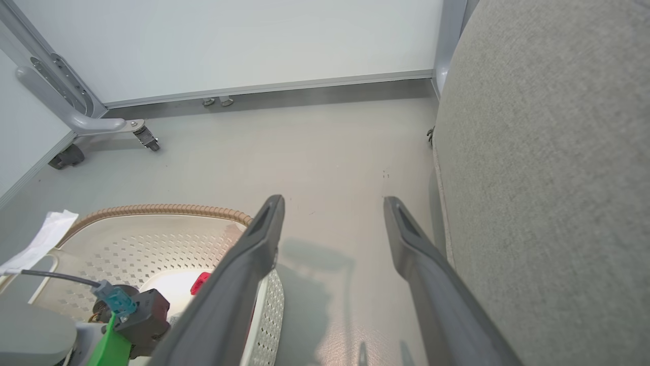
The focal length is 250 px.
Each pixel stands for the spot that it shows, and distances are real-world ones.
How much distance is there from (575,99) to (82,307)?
530 mm

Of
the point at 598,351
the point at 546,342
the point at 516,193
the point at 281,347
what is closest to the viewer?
the point at 598,351

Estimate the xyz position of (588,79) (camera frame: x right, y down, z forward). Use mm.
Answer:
(119, -47, 106)

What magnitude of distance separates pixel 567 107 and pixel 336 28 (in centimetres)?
50.1

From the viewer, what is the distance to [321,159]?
53.5 cm

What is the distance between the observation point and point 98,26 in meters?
0.554

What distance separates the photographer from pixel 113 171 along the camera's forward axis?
2.100 ft

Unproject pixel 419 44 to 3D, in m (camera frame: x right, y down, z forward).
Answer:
(0.200, -0.290, 0.520)

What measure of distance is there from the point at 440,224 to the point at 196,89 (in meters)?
0.672

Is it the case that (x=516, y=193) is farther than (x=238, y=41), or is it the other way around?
(x=238, y=41)

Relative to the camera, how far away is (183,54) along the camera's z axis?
23.25 inches

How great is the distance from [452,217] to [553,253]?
0.449 feet

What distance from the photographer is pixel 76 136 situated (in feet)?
2.119

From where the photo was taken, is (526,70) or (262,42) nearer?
(526,70)

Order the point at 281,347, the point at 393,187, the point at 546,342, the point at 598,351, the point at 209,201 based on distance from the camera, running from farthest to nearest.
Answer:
the point at 209,201
the point at 393,187
the point at 281,347
the point at 546,342
the point at 598,351

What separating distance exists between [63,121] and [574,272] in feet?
3.101

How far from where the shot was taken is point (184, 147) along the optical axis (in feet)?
2.143

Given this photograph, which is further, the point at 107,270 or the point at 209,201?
the point at 209,201

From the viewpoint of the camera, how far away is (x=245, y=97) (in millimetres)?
770

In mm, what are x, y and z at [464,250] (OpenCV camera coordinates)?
(113, 55, 201)

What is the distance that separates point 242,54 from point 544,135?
0.613 m

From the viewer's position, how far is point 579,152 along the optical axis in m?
0.102

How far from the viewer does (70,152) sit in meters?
0.666
